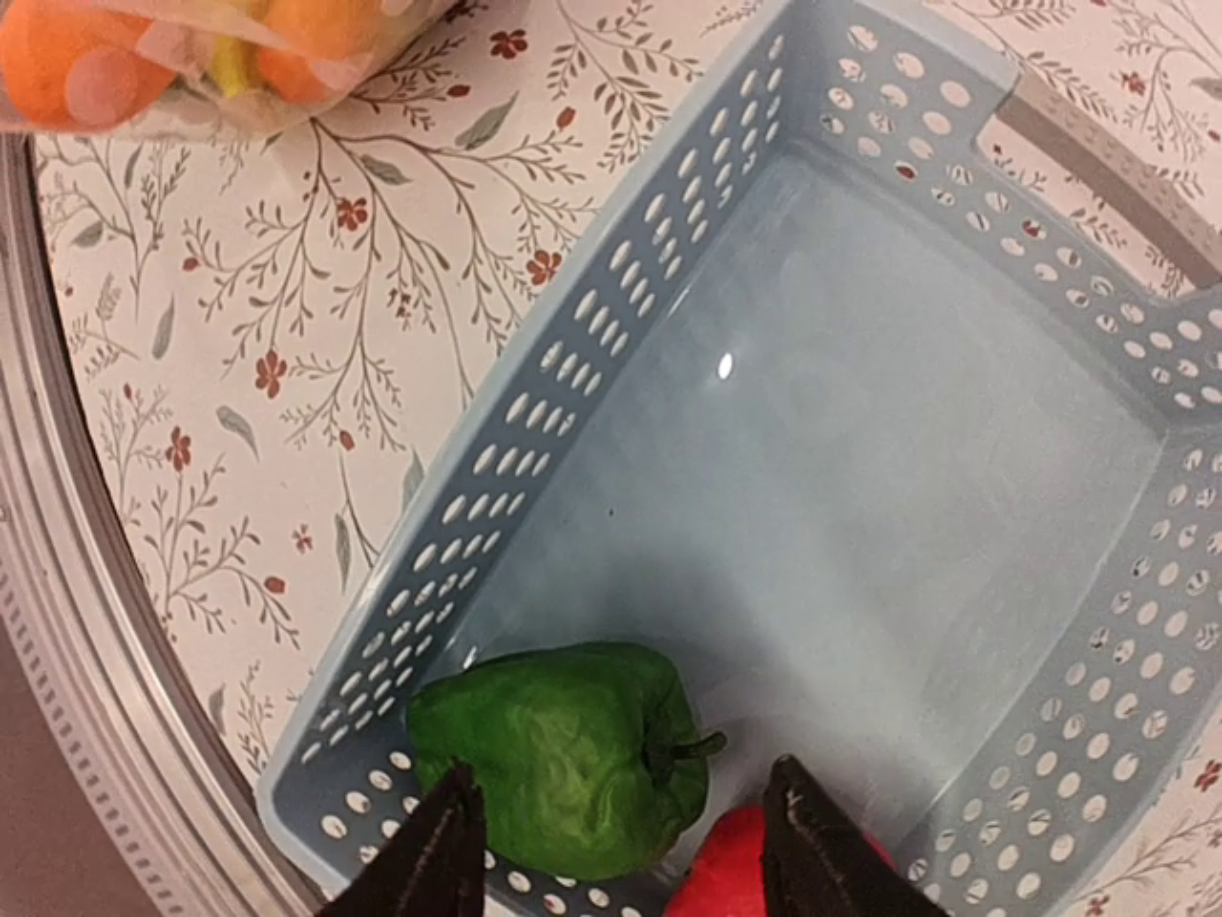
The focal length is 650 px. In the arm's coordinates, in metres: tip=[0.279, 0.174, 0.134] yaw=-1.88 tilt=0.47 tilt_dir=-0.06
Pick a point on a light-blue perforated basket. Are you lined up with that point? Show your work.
Light-blue perforated basket: at (833, 430)
Going straight down, the gripper lands at: (665, 611)
Offset right in the picture ≈ 0.057 m
Offset up in the picture ≈ 0.060 m
Picture right, in the arm's axes = (cos(yaw), sin(yaw)) = (cos(-1.88), sin(-1.88)) = (-0.304, -0.953)
Picture up, in the arm's axes = (-sin(yaw), cos(yaw)) = (0.953, -0.304)
Move = offset right · picture right + offset up · picture up = 0.057 · (-0.304, -0.953) + 0.060 · (0.953, -0.304) = (0.040, -0.073) m
New position = tip + move = (0.279, 0.174) + (0.040, -0.073) = (0.319, 0.101) m
Length of the move = √(0.040² + (-0.073)²) = 0.083 m
Lined up (within 0.02 m)? 0.083 ≥ 0.02, so no
